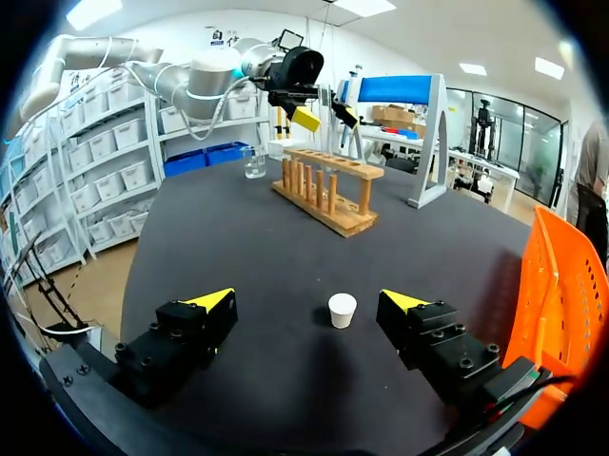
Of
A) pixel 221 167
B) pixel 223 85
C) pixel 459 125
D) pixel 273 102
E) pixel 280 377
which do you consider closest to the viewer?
pixel 280 377

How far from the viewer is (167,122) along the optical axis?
4.149 feet

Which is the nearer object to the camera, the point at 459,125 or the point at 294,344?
the point at 294,344

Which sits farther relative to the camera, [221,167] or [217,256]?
[221,167]

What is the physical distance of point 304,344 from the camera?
138 mm

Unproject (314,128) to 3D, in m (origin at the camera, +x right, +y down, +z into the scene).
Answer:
(0.008, -0.128, 0.255)

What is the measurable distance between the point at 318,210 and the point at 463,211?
30.3 centimetres

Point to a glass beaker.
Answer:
(254, 161)

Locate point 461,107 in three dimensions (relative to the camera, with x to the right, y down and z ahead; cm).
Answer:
(419.7, -312.7, 359.1)

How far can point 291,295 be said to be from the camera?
0.601 ft

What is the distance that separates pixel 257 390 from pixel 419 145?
2.069 m

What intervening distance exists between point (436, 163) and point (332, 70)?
83.38 inches

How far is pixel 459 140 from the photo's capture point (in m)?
4.033

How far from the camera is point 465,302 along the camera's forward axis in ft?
0.484

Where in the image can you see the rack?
[328, 190]

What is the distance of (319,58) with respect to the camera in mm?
253

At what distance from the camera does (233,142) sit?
216.4 centimetres

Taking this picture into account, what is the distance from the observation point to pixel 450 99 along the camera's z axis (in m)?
3.789

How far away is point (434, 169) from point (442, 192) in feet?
5.107

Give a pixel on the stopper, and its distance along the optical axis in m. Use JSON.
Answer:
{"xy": [342, 310], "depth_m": 0.138}
